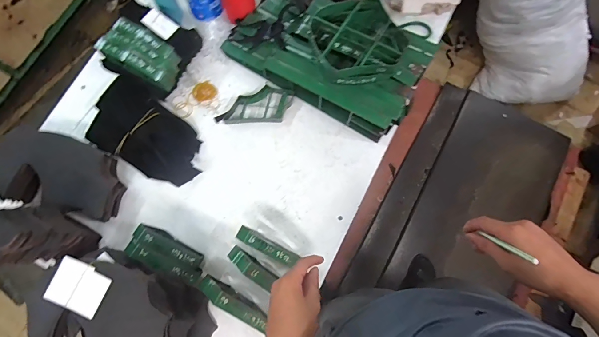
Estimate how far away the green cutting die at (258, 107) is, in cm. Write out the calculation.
Endpoints: (214, 117), (283, 114)
True size: about 18.2 cm
Apparent size = sqrt((283 - 214)^2 + (117 - 114)^2) = 69 px
Focal length: about 320 px
Distance from the camera = focal length * true size / apparent size = 320 * 18.2 / 69 = 84.4 cm
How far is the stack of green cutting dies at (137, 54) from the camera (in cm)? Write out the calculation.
Endpoints: (97, 40), (176, 82)
True size: about 21.8 cm
Apparent size = sqrt((176 - 97)^2 + (82 - 40)^2) = 89 px
Distance from the camera = focal length * true size / apparent size = 320 * 21.8 / 89 = 78.4 cm
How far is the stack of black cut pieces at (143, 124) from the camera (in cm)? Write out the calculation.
Endpoints: (97, 102), (201, 171)
True size: about 31.3 cm
Apparent size = sqrt((201 - 97)^2 + (171 - 102)^2) = 125 px
Distance from the camera = focal length * true size / apparent size = 320 * 31.3 / 125 = 80.1 cm
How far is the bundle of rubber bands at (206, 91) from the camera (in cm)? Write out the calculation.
Endpoints: (191, 95), (217, 88)
True size: about 7.1 cm
Apparent size = sqrt((217 - 191)^2 + (95 - 88)^2) = 27 px
Distance from the camera = focal length * true size / apparent size = 320 * 7.1 / 27 = 84.1 cm
